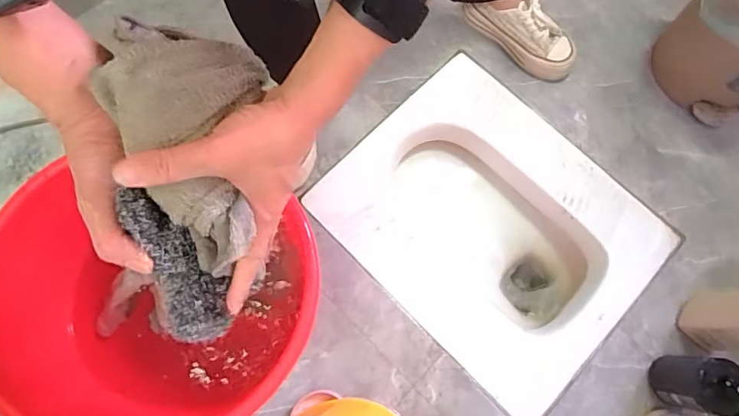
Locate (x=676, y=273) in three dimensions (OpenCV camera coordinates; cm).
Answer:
(54.2, 11.5, 80.3)

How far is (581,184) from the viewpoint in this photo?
0.826 metres

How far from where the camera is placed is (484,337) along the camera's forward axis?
2.621 feet

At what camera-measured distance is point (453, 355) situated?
2.514 ft

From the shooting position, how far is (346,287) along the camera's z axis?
0.790 m

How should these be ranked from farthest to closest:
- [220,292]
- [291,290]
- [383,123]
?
1. [383,123]
2. [291,290]
3. [220,292]

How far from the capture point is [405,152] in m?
0.870

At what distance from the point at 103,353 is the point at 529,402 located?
60.4 cm

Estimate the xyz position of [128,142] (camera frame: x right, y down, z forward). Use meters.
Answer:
(-0.138, -0.038, 0.282)

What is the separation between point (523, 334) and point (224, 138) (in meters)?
0.673

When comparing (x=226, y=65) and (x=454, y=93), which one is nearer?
(x=226, y=65)

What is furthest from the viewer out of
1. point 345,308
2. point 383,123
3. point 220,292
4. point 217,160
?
point 383,123

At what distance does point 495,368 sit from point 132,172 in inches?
26.08

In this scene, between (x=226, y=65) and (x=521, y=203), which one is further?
(x=521, y=203)

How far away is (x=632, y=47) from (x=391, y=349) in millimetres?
734

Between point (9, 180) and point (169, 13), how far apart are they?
39.9 cm

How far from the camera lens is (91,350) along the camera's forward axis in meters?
0.610

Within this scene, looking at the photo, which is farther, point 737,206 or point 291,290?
point 737,206

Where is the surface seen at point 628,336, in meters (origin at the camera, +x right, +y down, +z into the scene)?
(0.419, 0.208, 0.748)

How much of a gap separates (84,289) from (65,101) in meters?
0.414

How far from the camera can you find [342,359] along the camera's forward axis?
769mm

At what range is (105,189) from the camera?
0.293 m

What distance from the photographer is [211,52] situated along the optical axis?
29.3cm
